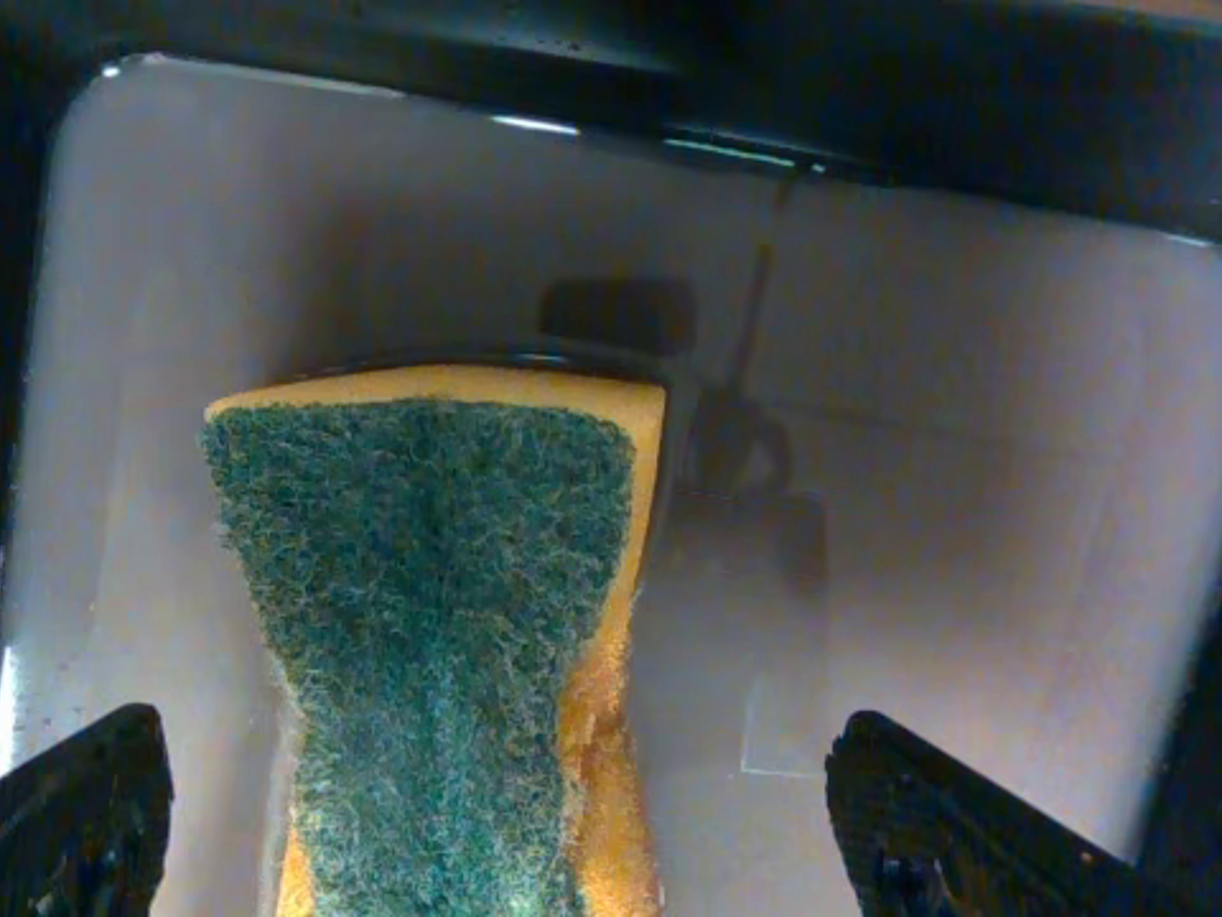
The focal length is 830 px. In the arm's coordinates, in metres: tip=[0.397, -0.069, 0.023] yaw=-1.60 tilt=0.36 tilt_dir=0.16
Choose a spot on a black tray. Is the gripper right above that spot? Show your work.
Black tray: at (1118, 115)
Going straight down, the gripper lands at: (493, 753)
Offset right in the image ≈ 0.066 m
Offset up in the image ≈ 0.071 m
Image right, in the arm's axes = (cos(yaw), sin(yaw)) = (cos(-1.60), sin(-1.60)) = (-0.029, -1.000)
Image up, in the arm's axes = (-sin(yaw), cos(yaw)) = (1.000, -0.029)
Move = offset right × image right + offset up × image up = 0.066 × (-0.029, -1.000) + 0.071 × (1.000, -0.029) = (0.069, -0.068) m
Goal = tip + move = (0.397, -0.069) + (0.069, -0.068) = (0.466, -0.137) m
Length of the move = √(0.069² + (-0.068)²) = 0.097 m
Lined up (within 0.02 m)? 0.097 ≥ 0.02, so no
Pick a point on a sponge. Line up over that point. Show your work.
Sponge: at (434, 487)
Going straight down, the gripper lands at: (493, 753)
Offset right in the image ≈ -0.006 m
Offset up in the image ≈ 0.031 m
Image right, in the arm's axes = (cos(yaw), sin(yaw)) = (cos(-1.60), sin(-1.60)) = (-0.029, -1.000)
Image up, in the arm's axes = (-sin(yaw), cos(yaw)) = (1.000, -0.029)
Move = offset right × image right + offset up × image up = -0.006 × (-0.029, -1.000) + 0.031 × (1.000, -0.029) = (0.031, 0.005) m
Goal = tip + move = (0.397, -0.069) + (0.031, 0.005) = (0.428, -0.064) m
Length of the move = √(0.031² + 0.005²) = 0.031 m
Lined up before moving (within 0.02 m)? 0.031 ≥ 0.02, so no
